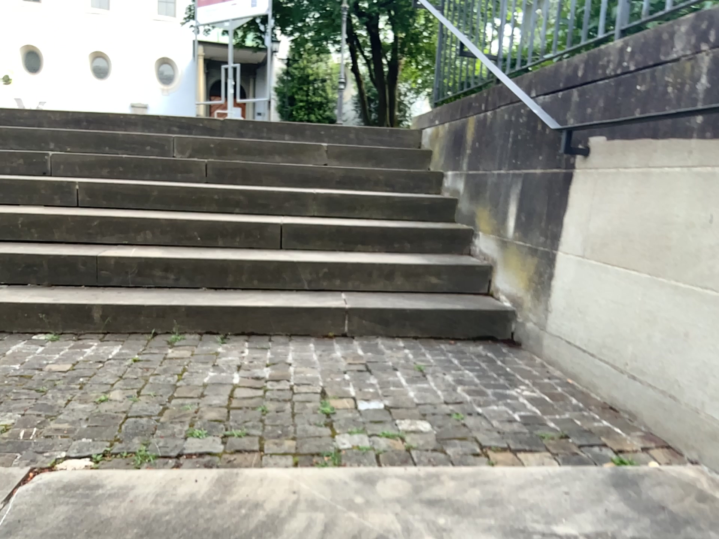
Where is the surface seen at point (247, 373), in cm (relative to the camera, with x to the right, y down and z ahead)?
(-38, 37, 215)

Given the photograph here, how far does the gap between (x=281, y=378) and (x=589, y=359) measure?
1065 mm

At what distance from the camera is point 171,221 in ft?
10.5

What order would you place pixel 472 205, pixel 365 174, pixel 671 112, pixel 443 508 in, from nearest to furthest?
pixel 443 508 → pixel 671 112 → pixel 472 205 → pixel 365 174

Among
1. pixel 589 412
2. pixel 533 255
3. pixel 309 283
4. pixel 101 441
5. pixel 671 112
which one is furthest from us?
pixel 309 283

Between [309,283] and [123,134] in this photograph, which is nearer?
[309,283]

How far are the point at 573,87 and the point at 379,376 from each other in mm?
1362

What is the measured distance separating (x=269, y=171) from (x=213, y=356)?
1898mm

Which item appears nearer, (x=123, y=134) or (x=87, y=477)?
(x=87, y=477)

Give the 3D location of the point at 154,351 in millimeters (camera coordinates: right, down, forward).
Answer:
(-777, 317, 2359)

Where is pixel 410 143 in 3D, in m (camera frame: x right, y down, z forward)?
(0.42, -0.94, 4.51)

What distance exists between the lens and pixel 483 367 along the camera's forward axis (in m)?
2.39

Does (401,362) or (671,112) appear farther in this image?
(401,362)

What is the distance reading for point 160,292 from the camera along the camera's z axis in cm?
261

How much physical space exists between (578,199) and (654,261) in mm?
517

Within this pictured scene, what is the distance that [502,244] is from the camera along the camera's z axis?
114 inches

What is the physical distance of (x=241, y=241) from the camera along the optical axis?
10.1 ft

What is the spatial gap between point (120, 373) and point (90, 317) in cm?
49

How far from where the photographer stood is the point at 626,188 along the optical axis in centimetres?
196

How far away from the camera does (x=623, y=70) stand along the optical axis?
2.06 m

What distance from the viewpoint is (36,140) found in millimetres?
3992

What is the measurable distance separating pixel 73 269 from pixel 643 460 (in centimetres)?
240

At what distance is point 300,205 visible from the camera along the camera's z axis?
11.6 ft
